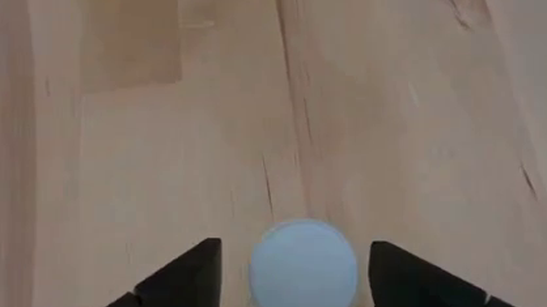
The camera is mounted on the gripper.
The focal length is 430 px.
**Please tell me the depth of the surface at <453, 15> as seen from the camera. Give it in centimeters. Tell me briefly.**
Approximately 19.4 cm.

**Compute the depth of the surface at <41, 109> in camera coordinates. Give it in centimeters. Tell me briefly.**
Estimated at 18.6 cm.

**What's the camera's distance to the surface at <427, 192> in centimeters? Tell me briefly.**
Looks like 16.5 cm.

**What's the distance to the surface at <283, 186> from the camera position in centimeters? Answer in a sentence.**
It's about 16.8 cm away.

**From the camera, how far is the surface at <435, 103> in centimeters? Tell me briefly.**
Around 17.9 cm.

